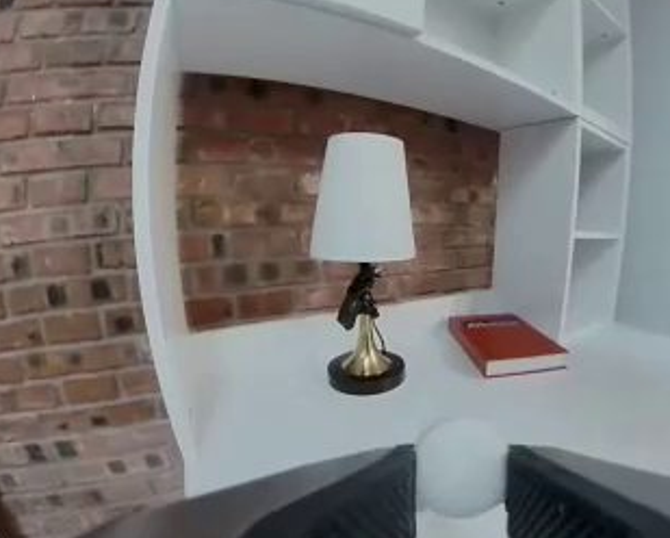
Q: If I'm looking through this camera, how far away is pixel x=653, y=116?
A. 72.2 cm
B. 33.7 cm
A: A
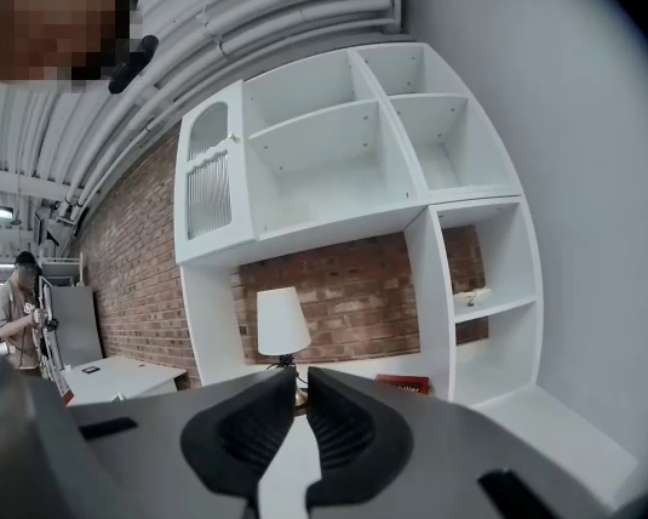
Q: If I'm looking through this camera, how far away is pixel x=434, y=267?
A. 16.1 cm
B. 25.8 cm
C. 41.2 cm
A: C
